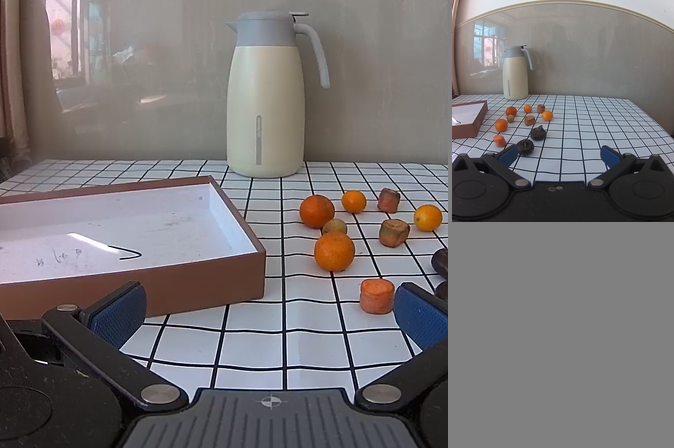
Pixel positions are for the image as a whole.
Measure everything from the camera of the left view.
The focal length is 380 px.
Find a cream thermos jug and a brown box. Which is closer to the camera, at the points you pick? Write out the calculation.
Cream thermos jug: at (266, 98), depth ≈ 58.0 cm
Brown box: at (85, 250), depth ≈ 37.7 cm
Compare the depths: 37.7 < 58.0
Answer: brown box
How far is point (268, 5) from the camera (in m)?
0.656
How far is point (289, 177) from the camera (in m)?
0.634
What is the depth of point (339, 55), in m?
0.684
